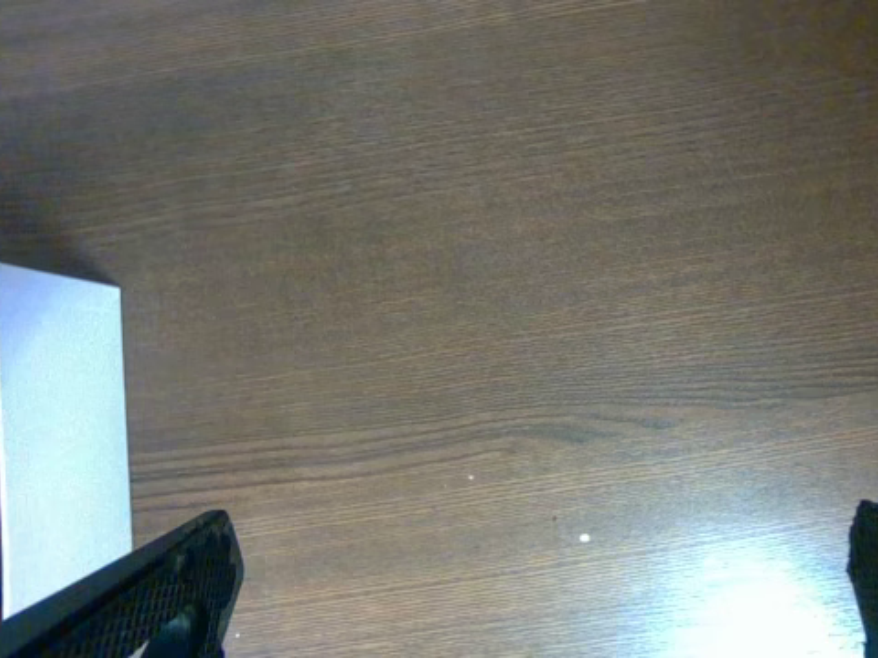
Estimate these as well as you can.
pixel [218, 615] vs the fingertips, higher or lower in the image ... Lower.
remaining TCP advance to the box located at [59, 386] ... 0.19 m.
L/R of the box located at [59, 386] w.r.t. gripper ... Left.
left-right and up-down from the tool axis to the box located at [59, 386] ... 0.25 m left and 0.09 m down.
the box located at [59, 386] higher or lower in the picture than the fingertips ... Higher.
